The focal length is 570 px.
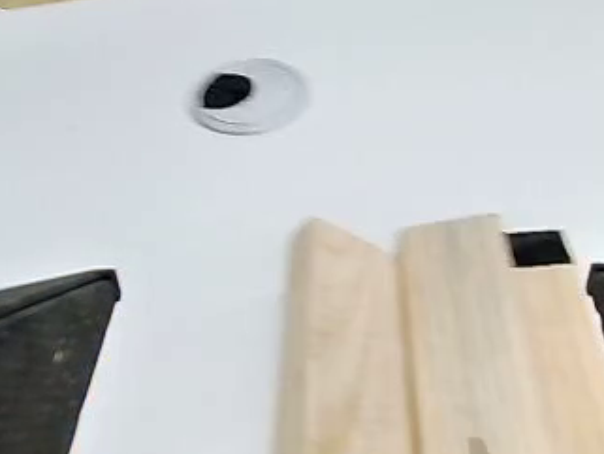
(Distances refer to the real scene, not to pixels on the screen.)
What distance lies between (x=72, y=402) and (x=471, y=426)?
106mm

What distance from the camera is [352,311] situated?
0.187 metres

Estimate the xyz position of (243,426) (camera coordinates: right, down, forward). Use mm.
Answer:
(-18, 61, 174)

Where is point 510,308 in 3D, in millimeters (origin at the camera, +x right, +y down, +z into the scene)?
(66, 26, 174)

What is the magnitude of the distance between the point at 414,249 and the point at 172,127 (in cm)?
13.9

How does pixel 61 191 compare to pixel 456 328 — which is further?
pixel 61 191

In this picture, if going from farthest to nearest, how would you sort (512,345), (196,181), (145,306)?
(196,181), (145,306), (512,345)

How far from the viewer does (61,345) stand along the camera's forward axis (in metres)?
0.086

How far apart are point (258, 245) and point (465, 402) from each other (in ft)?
0.328

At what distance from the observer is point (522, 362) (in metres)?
0.162

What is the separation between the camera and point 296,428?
0.543 feet

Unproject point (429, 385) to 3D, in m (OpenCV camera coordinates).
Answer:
(0.037, 0.045, 0.160)

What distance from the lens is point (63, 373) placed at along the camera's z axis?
86 millimetres

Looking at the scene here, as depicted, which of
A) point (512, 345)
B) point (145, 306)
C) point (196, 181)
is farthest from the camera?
point (196, 181)

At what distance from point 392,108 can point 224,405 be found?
0.159 metres

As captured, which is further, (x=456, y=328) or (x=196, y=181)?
(x=196, y=181)

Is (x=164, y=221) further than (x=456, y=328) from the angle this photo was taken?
Yes

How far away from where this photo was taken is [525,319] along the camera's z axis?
0.172 meters

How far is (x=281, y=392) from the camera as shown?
18.0cm

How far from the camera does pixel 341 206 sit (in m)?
0.231

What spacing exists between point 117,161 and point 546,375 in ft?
0.640

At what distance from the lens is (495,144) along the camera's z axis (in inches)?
9.76
